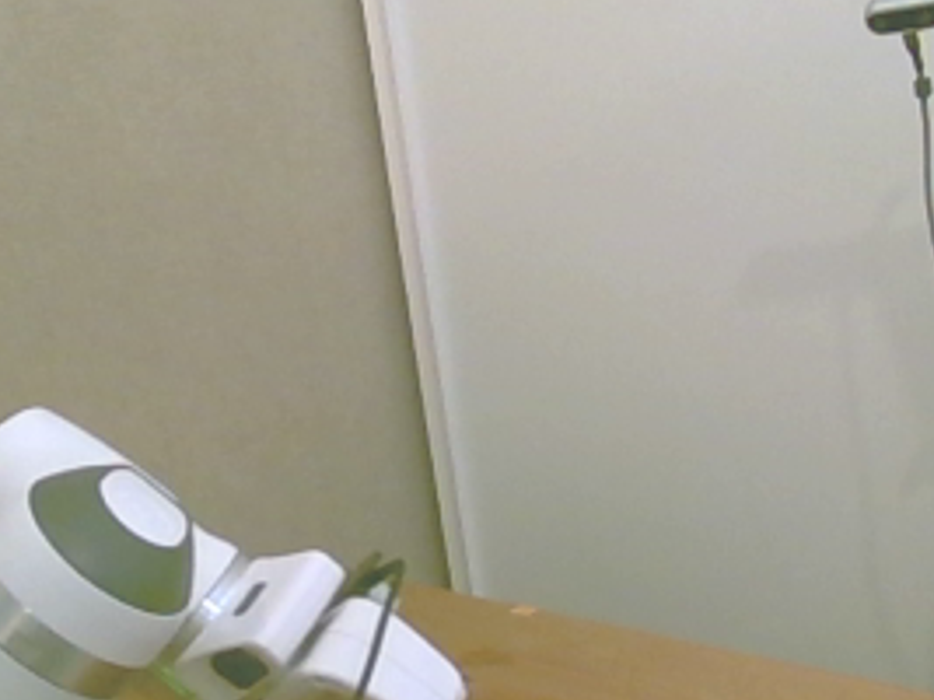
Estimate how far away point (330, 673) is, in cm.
63.5
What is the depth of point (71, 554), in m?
0.564
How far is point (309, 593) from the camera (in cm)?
64.9
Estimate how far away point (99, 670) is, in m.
0.581
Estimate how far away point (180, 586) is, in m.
0.597
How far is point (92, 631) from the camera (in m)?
0.570
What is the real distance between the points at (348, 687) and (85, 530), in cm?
14.3
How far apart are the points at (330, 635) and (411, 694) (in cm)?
4.7
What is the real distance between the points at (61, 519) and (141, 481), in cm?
6.2
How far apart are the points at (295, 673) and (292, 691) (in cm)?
1.9
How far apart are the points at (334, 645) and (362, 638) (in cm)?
1.3
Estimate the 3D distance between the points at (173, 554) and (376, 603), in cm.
10.7
